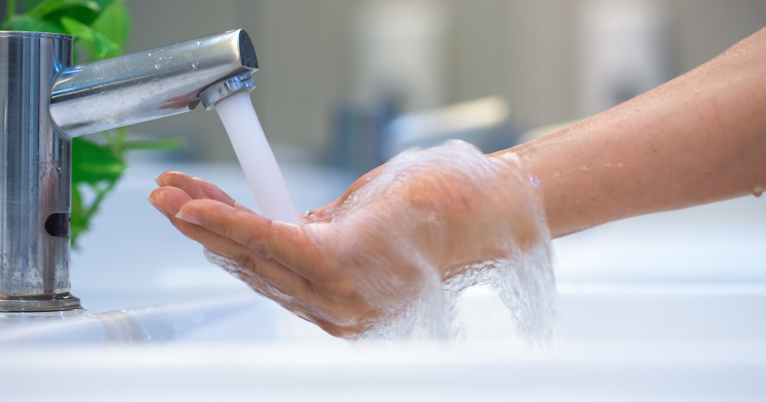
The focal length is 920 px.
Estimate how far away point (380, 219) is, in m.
0.450
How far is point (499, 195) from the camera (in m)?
0.475
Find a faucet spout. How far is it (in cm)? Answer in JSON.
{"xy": [148, 82], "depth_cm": 44.9}
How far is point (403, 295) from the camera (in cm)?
46.8
